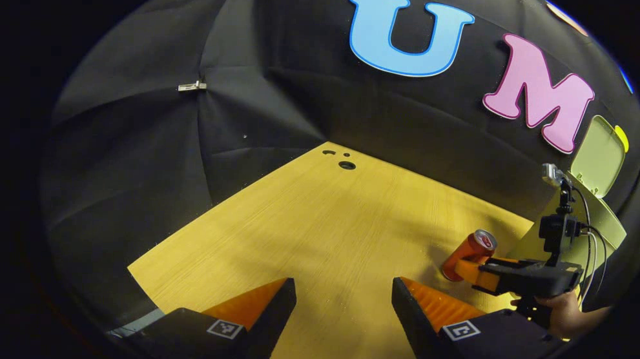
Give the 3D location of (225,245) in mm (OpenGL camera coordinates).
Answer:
(-165, -124, -314)

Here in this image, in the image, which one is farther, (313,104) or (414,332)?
(313,104)

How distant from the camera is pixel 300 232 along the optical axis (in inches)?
14.63

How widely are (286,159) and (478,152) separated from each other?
0.686 m

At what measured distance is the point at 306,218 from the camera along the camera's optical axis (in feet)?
1.347

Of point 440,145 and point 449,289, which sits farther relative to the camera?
point 440,145

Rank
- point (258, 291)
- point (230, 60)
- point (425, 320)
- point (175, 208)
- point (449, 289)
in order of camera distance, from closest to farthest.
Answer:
point (425, 320)
point (258, 291)
point (449, 289)
point (230, 60)
point (175, 208)

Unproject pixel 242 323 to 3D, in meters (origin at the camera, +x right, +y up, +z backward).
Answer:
(-0.043, -0.083, -0.077)

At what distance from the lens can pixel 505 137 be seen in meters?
0.399

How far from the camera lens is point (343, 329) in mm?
212

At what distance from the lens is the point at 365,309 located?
0.799ft

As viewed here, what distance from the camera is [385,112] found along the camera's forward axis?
0.567 meters

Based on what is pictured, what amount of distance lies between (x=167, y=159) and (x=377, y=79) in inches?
27.69

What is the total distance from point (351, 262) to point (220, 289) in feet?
0.726

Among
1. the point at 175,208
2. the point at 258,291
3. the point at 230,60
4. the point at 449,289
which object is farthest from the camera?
the point at 175,208

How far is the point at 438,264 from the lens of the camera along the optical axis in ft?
1.091

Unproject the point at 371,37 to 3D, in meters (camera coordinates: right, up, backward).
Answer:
(0.124, 0.446, -0.429)

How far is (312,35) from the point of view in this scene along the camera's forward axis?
0.490 meters

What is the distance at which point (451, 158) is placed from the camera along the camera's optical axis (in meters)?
0.546

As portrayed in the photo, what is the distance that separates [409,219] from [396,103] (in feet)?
1.210

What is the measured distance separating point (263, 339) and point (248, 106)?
0.734 m

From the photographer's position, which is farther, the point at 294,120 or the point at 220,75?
the point at 294,120

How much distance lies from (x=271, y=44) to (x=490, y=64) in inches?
26.34
